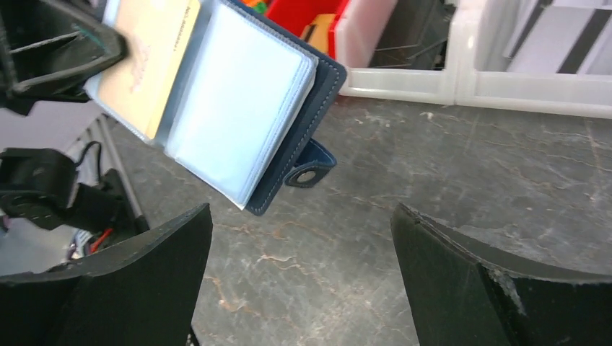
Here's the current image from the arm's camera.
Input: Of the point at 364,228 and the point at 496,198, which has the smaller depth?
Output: Going with the point at 496,198.
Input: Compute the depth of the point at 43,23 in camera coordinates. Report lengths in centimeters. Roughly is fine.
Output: Looks like 20 centimeters.
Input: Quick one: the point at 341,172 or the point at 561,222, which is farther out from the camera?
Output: The point at 341,172 lies farther out.
